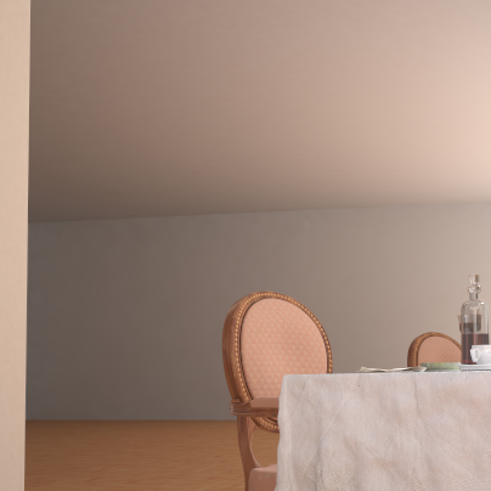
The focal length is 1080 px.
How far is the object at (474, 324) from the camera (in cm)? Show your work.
Edges: (469, 280), (472, 363)
Actual size ≈ 19.1 cm
Size in the image = √((472 - 469)² + (363 - 280)²) = 83 px
Depth = focal length × actual size / size in the image = 1080 × 19.1 / 83 = 248.5 cm
